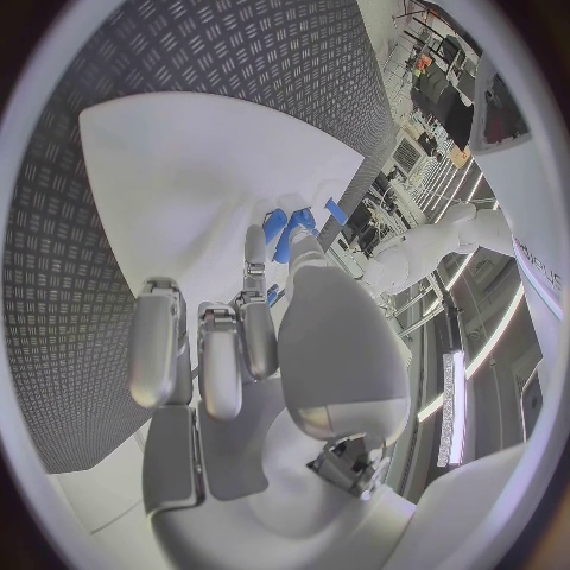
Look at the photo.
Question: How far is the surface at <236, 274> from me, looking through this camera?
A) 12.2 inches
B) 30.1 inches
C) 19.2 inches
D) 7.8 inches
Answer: D

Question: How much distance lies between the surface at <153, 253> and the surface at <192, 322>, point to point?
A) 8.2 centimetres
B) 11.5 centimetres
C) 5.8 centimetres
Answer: B

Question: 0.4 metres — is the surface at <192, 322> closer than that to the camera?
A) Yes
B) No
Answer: A

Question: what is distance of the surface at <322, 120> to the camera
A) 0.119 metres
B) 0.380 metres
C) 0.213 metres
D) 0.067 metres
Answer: A

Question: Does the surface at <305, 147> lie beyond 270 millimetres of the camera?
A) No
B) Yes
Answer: A

